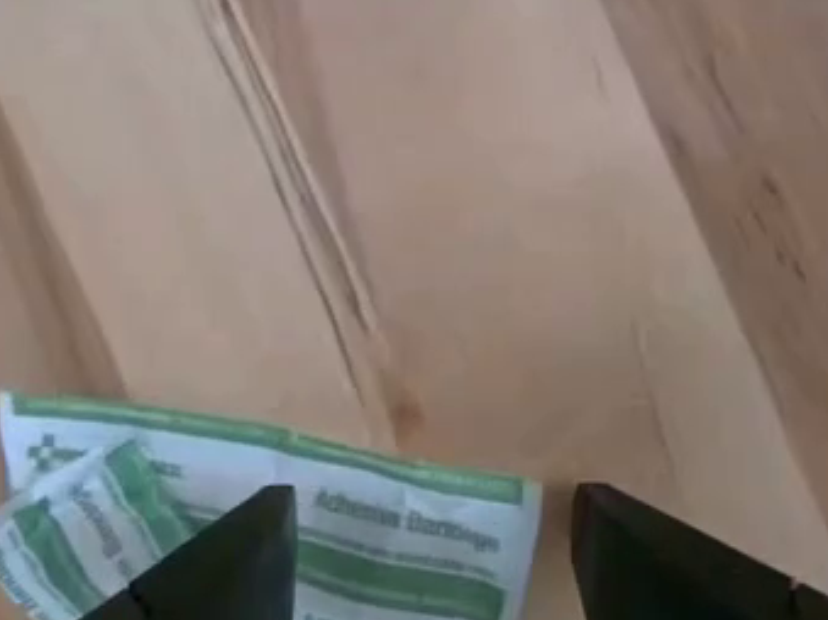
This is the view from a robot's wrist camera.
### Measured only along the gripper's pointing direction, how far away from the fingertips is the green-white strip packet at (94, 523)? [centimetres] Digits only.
2.0

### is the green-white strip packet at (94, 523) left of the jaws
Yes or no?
yes

